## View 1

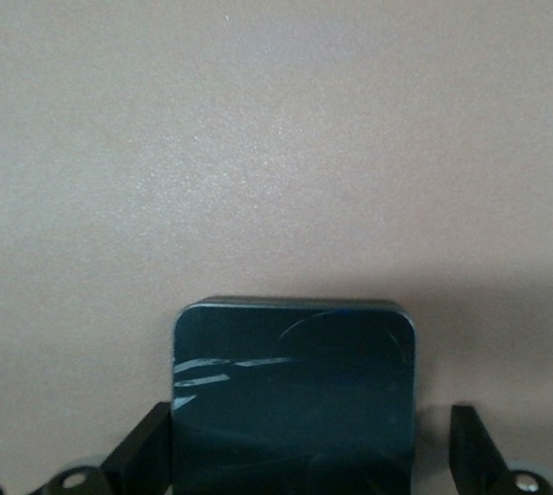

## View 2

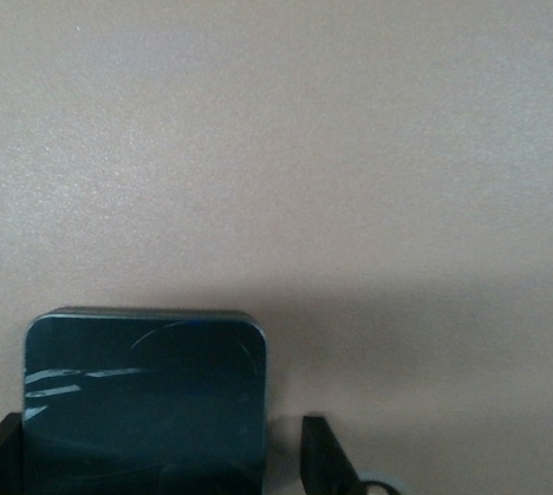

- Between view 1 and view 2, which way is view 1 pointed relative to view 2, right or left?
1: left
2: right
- 1: left
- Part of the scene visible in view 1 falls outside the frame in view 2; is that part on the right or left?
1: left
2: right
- 1: left
